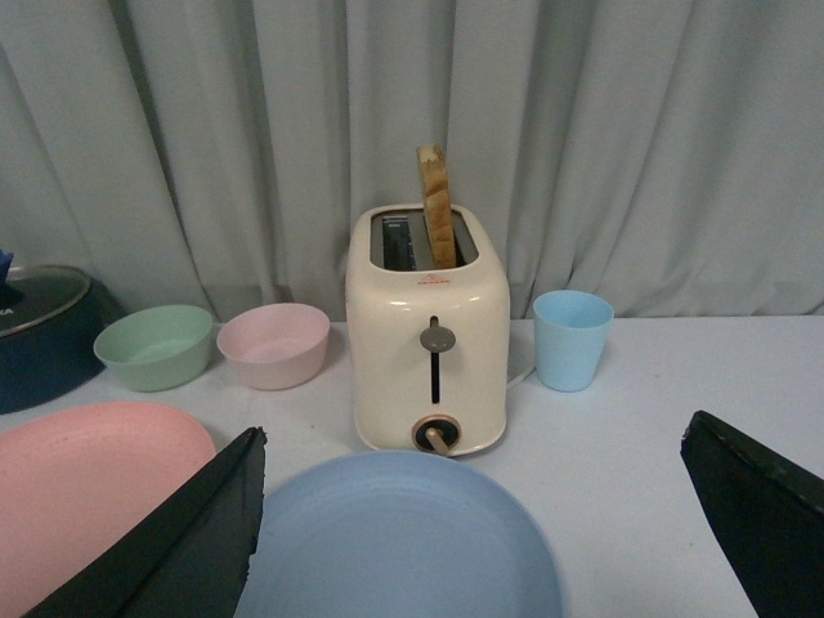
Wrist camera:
Question: Which is nearer to us in this shot, the blue cup at (568, 354) or the toaster?
Answer: The toaster is in front.

Question: From this photo, how wide is the toaster? Give it in inches. Round it.
Answer: Something like 5 in.

Question: I'm wondering whether the blue cup at (568, 354) is less wide than 1 in. Return a boolean.
Answer: False

Question: For this image, determine the depth of the bread slice. Give it in inches. Round it.
Answer: Approximately 16 in.

